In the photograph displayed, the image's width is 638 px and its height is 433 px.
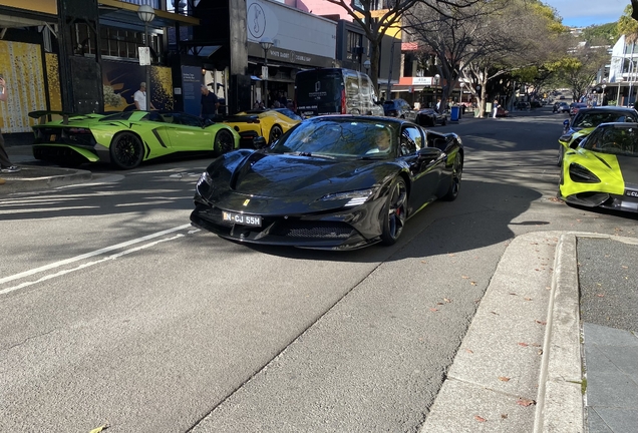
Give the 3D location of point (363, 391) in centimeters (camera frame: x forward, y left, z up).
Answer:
(278, -24, -95)

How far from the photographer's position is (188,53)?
2330cm

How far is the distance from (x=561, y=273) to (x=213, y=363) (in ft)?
10.4

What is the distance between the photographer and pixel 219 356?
307 centimetres

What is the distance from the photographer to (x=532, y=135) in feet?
76.3

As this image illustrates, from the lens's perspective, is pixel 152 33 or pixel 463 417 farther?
pixel 152 33

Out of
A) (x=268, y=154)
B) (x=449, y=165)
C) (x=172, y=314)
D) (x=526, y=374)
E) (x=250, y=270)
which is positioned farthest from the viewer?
(x=449, y=165)

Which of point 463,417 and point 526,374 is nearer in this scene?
point 463,417

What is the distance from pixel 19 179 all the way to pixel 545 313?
8.26 metres

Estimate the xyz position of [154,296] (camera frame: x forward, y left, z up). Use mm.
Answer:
(3945, 1267, -616)

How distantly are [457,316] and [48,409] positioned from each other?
2712 mm

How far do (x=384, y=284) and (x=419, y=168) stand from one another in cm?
220

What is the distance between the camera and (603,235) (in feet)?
19.9

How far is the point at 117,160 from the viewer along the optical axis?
10.3 meters

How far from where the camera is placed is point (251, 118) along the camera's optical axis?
14.4m

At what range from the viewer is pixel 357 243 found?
4.77 metres

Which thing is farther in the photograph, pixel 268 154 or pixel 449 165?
pixel 449 165

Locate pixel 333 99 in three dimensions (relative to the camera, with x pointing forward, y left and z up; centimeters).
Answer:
(1859, -53, 425)

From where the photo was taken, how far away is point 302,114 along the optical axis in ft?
63.3

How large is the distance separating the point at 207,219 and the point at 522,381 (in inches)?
126

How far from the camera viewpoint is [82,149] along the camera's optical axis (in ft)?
32.8

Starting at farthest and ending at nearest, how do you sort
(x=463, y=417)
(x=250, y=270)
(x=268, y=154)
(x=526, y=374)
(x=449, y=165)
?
1. (x=449, y=165)
2. (x=268, y=154)
3. (x=250, y=270)
4. (x=526, y=374)
5. (x=463, y=417)

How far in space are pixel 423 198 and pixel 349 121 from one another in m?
1.36
